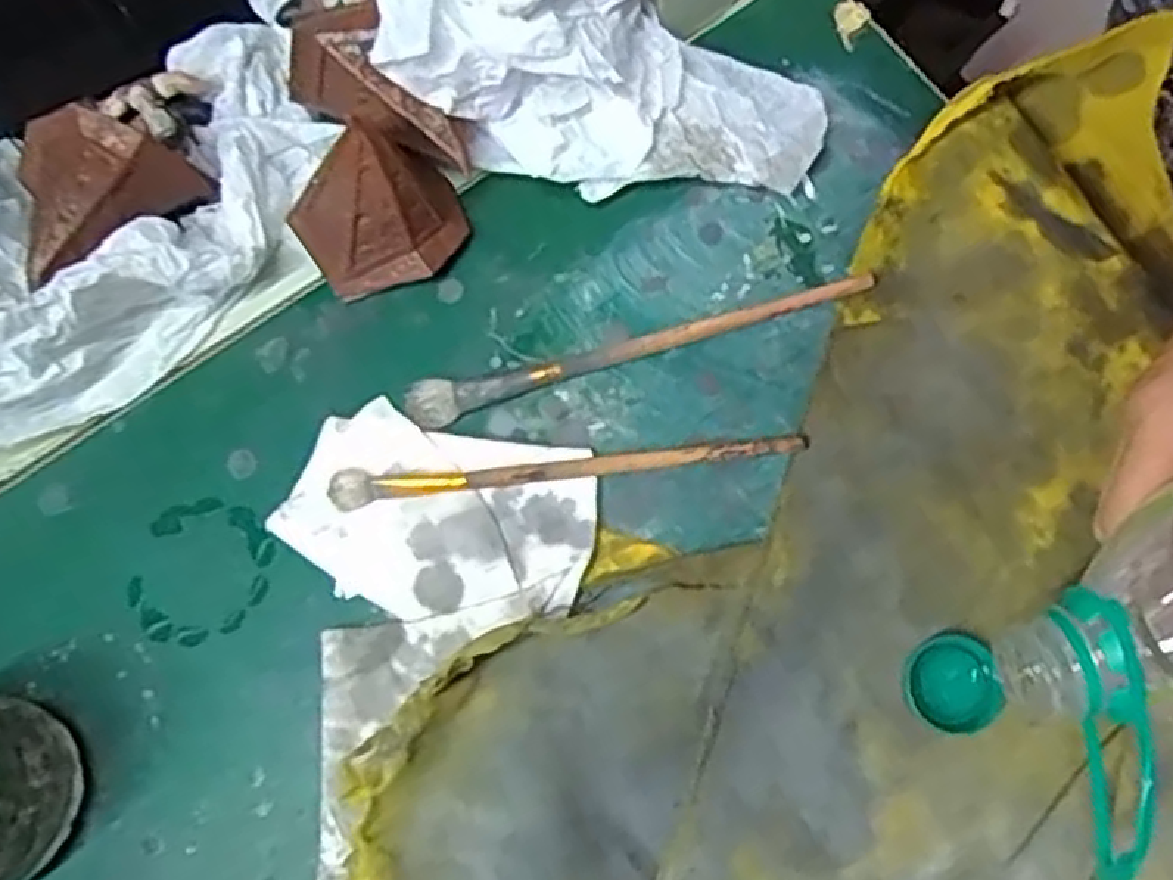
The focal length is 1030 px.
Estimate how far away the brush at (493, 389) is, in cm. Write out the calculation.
Edge pixels: (401, 402), (869, 289)
Physical size across the view ≈ 18.3 cm
Size in pixels = √((869 − 401)² + (402 − 289)²) = 481 px
Depth = focal length × physical size / size in pixels = 1030 × 18.3 / 481 = 39.2 cm
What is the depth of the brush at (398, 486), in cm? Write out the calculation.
Edge pixels: (326, 489), (802, 449)
Physical size across the view ≈ 17.5 cm
Size in pixels = √((802 − 326)² + (489 − 449)²) = 478 px
Depth = focal length × physical size / size in pixels = 1030 × 17.5 / 478 = 37.7 cm
